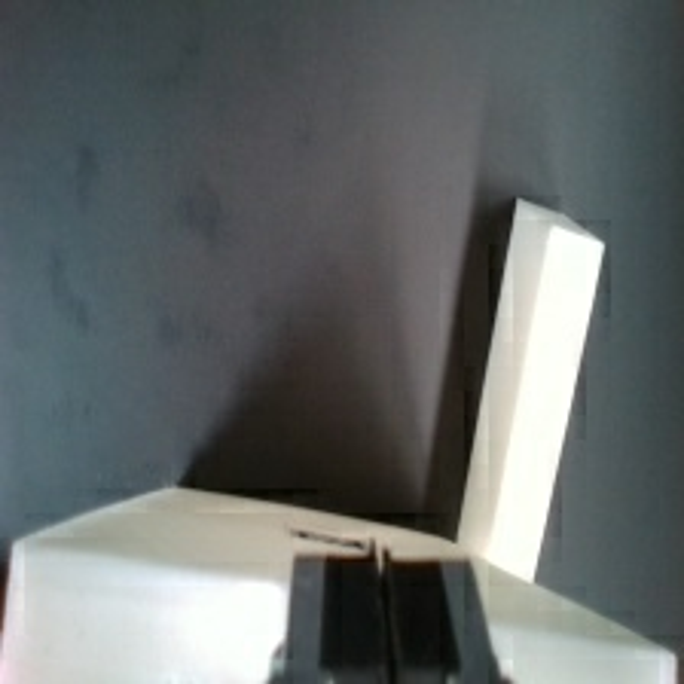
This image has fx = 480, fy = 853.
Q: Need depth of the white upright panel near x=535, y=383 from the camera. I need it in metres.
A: Roughly 0.181 metres.
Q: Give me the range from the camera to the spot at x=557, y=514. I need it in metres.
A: Roughly 0.227 metres.
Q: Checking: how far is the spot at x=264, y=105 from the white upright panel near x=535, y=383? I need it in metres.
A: Roughly 0.118 metres.
